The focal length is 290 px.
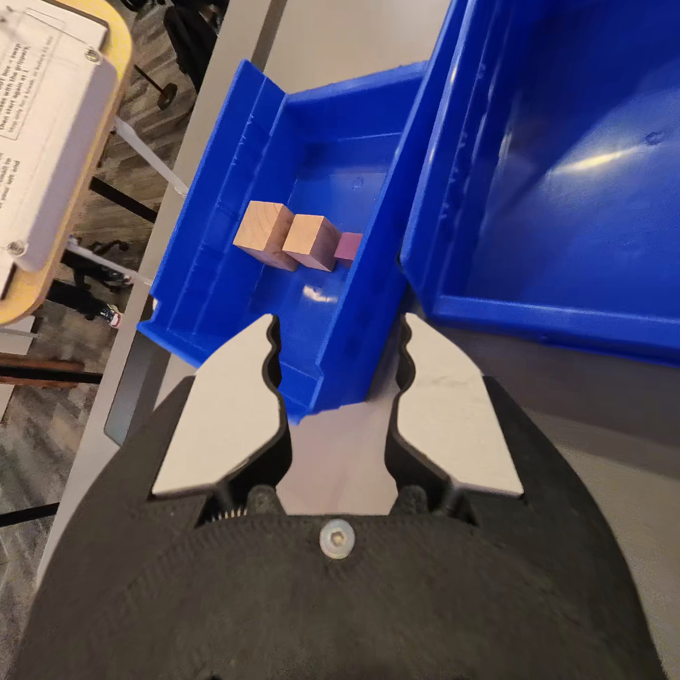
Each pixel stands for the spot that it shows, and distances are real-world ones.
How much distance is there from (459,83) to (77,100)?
325mm

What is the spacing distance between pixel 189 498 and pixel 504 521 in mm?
63

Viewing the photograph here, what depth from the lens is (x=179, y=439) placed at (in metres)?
0.070

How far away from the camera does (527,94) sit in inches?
9.22

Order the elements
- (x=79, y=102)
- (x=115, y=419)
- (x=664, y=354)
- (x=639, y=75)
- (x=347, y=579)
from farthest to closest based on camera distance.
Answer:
1. (x=115, y=419)
2. (x=79, y=102)
3. (x=639, y=75)
4. (x=664, y=354)
5. (x=347, y=579)

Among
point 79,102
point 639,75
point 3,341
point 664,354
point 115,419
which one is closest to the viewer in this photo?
point 664,354

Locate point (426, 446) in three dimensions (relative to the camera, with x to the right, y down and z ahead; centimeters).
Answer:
(2.1, 2.6, 6.8)

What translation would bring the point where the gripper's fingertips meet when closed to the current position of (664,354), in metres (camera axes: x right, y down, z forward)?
(0.159, 0.018, -0.003)

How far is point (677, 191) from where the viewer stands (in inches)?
6.92

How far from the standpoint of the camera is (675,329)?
12.2 centimetres

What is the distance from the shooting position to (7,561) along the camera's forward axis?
6.990ft

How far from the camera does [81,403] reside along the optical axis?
208.8 cm

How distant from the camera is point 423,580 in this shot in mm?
44

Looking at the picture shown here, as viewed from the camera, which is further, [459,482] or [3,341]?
[3,341]

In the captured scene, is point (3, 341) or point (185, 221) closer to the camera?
point (185, 221)

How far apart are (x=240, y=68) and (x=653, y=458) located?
441 millimetres

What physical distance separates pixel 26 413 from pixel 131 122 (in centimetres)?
299.5

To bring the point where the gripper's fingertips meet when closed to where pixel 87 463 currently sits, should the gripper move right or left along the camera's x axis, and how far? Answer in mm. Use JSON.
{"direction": "left", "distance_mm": 408}

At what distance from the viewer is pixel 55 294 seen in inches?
70.47

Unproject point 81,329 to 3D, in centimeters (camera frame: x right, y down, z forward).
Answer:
(-215.8, -8.4, 238.6)

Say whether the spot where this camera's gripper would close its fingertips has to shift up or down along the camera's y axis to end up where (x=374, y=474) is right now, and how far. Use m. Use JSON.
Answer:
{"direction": "down", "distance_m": 0.120}

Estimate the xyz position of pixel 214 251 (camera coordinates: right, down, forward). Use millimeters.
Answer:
(-132, -94, 302)

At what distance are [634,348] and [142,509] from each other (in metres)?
0.209

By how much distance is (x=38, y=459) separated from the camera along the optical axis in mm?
2256

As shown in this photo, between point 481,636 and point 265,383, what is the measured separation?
0.069m

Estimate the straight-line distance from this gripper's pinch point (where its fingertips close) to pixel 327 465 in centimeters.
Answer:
16.6
